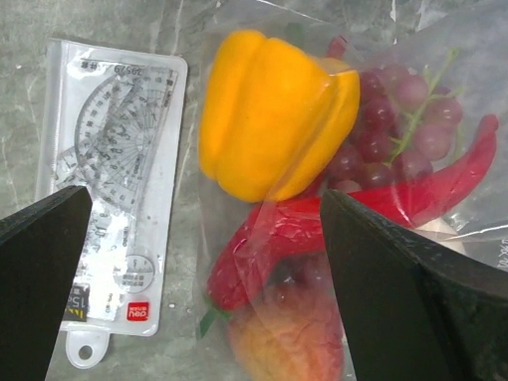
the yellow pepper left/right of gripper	Right
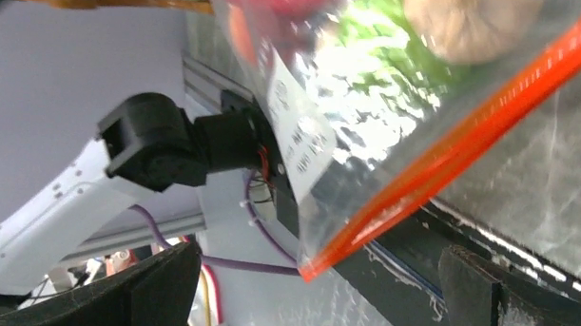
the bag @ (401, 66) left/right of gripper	Right
